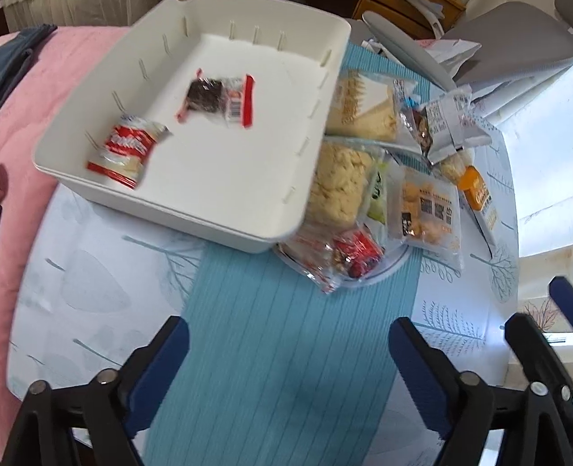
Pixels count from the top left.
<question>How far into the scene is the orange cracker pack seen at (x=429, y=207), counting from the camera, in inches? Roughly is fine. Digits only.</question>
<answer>10</answer>
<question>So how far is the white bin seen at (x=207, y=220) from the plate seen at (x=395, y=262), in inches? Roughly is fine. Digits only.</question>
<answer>8</answer>
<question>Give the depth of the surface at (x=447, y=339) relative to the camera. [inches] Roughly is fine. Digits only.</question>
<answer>11</answer>
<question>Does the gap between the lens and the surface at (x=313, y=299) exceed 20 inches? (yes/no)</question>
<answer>No</answer>
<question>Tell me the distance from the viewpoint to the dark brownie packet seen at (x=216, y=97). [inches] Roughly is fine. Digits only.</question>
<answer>11</answer>
